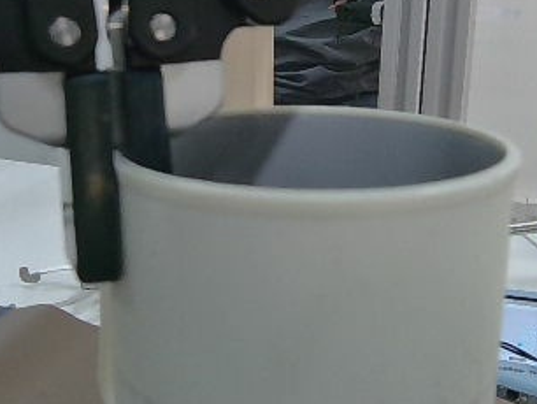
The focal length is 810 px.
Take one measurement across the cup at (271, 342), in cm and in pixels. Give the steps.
Physical span ~ 7.4 cm
Edge pixels: (102, 342), (497, 342)
Span in pixels = 497 - 102 = 395 px
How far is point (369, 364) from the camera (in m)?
0.131
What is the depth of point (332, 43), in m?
1.667
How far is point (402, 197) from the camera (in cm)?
12.6
